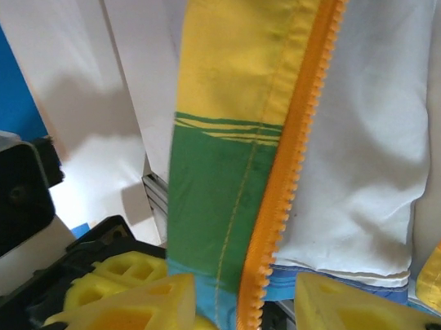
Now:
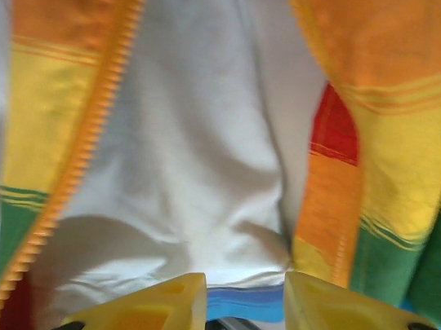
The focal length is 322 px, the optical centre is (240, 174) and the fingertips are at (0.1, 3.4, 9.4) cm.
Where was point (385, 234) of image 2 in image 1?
out of view
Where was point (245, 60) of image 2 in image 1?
[421, 36]
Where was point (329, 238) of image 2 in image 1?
out of view
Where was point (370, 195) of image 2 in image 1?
out of view
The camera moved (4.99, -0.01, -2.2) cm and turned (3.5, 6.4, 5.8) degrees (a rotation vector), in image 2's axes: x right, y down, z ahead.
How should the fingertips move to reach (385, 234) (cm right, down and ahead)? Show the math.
Same point in image 1: out of view, so can't triangulate
Depth by eye ≈ 12.4 cm
Right of the camera = (x - centre x) × depth / focal length = (385 - 240) × 12.4 / 322 = 5.6 cm
Down from the camera = (y - centre y) × depth / focal length = (234 - 174) × 12.4 / 322 = 2.3 cm
From the fingertips = (right, down, depth) - fingertips = (5.6, 2.3, 12.4) - (0.1, 3.4, 9.4) = (5.5, -1.1, 3.0) cm
Between the fingers? no
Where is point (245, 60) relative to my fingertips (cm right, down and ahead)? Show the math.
Same point in image 1: (421, 36)
Lens distortion: small
Corrected for the turn = (421, 36) rotated by (-3.5, -6.4, -5.8) degrees = (360, 51)
Disparity in x = 360 - 245 = 115 px
Pixels from centre = 360 - 240 = 120 px
Depth = (focal length × move right - pixels from centre × move ahead) / disparity = (322 × 4.99 - 120 × (-2.2)) / 115 = (1606.78 - (-264)) / 115 = 1870.78 / 115 = 16.3 cm
Right of the camera = (x - centre x) × depth / focal length = (245 - 240) × 16.3 / 322 = 0.3 cm
Down from the camera = (y - centre y) × depth / focal length = (60 - 174) × 16.3 / 322 = -5.8 cm
From the fingertips = (right, down, depth) - fingertips = (0.3, -5.8, 16.3) - (0.1, 3.4, 9.4) = (0.2, -9.2, 6.9) cm
Between the fingers? no
